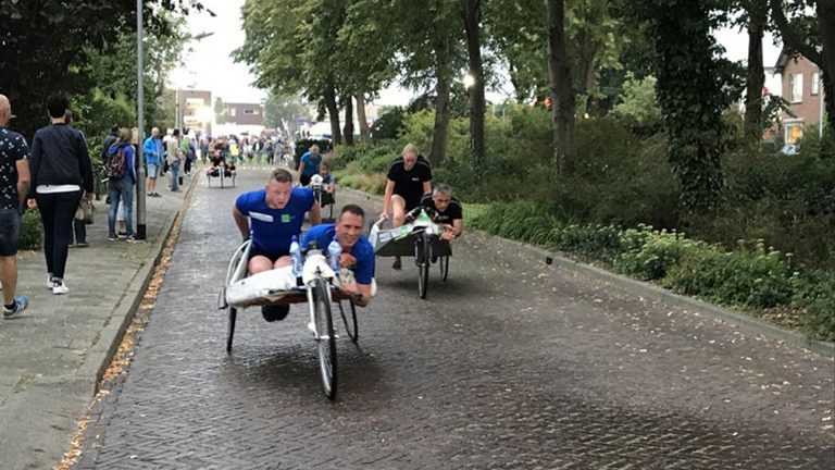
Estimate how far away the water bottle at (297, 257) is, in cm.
789.5
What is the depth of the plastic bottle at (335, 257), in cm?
786.7
